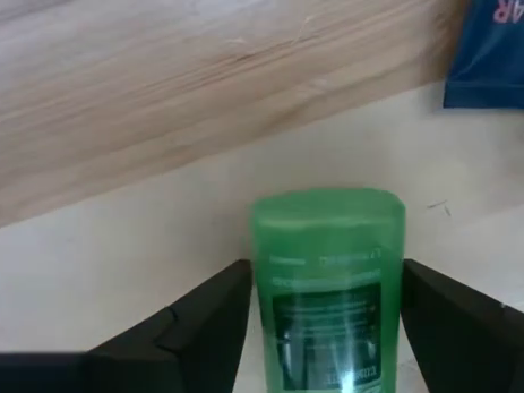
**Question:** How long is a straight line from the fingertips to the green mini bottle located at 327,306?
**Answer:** 0.026 m

